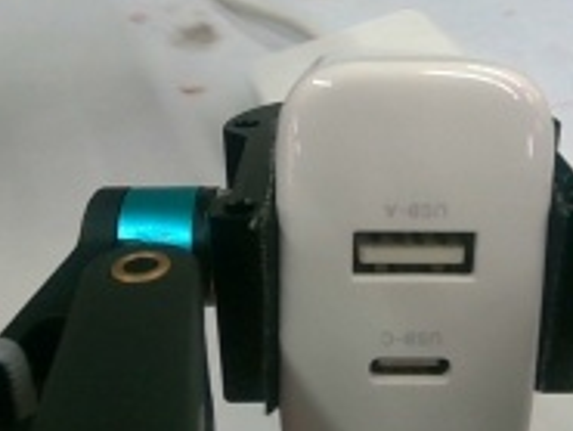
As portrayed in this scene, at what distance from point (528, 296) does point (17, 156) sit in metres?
0.321

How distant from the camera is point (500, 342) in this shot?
0.267 ft

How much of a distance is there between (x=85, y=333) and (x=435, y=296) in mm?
40

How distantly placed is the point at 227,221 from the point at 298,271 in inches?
0.42

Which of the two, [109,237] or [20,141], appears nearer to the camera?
[109,237]

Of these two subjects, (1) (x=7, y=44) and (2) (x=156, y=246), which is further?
(1) (x=7, y=44)

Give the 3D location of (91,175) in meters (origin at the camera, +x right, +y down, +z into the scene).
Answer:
(-0.092, -0.019, 0.327)

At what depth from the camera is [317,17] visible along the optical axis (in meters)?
0.383

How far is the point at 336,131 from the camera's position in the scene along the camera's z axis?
0.253 ft

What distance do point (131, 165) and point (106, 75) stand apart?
8.7cm

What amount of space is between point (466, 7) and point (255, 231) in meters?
0.321

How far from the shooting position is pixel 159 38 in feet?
1.322

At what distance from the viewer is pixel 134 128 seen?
0.345m

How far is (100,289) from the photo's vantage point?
0.069 meters

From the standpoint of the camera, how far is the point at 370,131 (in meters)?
0.077

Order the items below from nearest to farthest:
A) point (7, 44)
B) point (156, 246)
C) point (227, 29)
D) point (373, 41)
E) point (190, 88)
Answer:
point (156, 246) → point (373, 41) → point (190, 88) → point (227, 29) → point (7, 44)

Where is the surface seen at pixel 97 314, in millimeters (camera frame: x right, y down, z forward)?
(-18, 9, 66)

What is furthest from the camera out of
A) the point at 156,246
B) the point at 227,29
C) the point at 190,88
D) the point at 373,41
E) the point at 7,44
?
the point at 7,44

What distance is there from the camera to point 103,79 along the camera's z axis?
38.3 centimetres

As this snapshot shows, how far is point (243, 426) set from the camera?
0.721ft

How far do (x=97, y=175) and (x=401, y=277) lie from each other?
0.268m

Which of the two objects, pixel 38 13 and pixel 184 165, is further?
pixel 38 13

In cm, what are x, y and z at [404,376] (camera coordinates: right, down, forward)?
(1.5, 2.0, 8.4)
